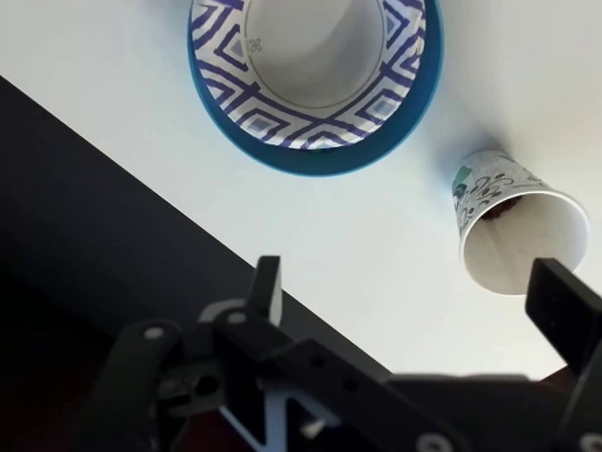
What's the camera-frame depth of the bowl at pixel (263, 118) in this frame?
Approximately 32.3cm.
